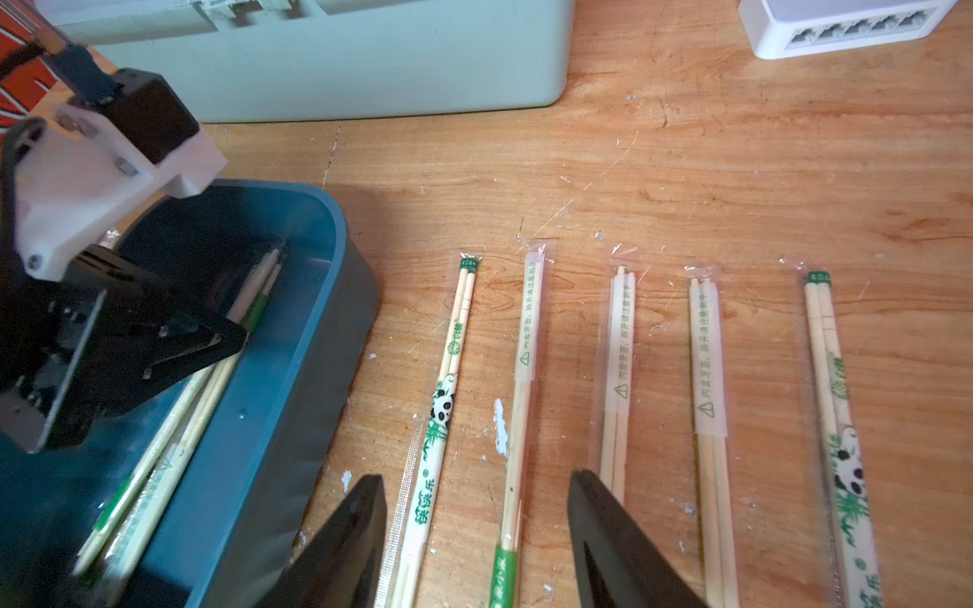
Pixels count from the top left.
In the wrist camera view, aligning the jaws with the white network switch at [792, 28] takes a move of 213 millimetres to the right and 137 millimetres up.
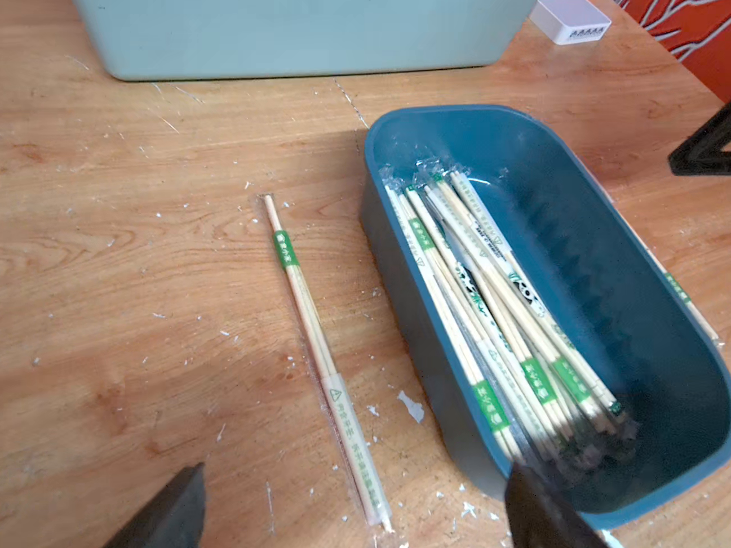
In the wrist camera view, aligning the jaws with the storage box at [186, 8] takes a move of 116 millimetres to the left and 122 millimetres up.
